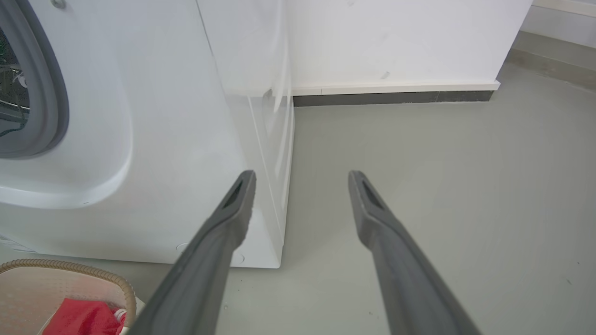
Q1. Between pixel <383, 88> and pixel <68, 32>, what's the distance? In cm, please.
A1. I get 77.4 cm.

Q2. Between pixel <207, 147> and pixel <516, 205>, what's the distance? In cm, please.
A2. I get 66.6 cm.

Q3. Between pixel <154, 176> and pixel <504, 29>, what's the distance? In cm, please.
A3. I get 91.6 cm.

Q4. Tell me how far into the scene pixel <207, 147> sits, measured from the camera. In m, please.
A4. Close to 0.212 m.

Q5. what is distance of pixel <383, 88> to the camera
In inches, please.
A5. 30.2 in.

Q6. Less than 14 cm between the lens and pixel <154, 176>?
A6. No

